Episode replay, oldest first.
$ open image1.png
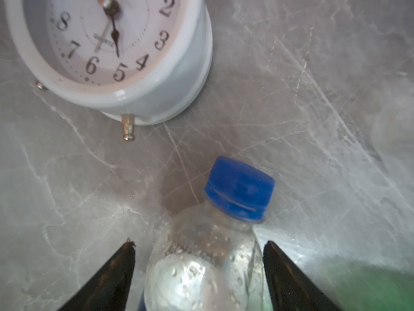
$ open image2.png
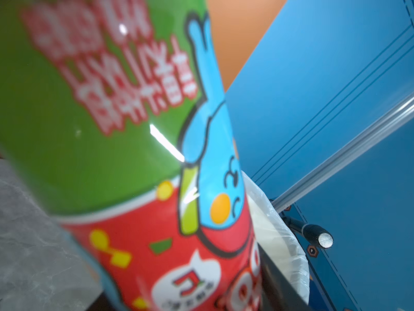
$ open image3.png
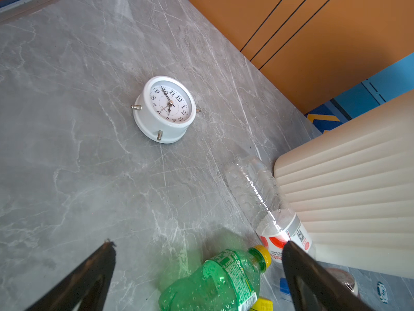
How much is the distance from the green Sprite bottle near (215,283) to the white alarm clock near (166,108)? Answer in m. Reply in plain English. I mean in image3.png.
Approximately 0.213 m.

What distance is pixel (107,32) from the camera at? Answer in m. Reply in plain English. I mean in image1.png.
Around 0.074 m.

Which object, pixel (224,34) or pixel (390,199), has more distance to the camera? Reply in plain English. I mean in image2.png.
Pixel (390,199) lies farther out.

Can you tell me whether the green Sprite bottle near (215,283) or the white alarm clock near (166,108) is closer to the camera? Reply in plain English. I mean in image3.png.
It looks like the green Sprite bottle is nearer.

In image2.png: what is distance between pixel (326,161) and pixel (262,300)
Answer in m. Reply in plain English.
Approximately 0.830 m.

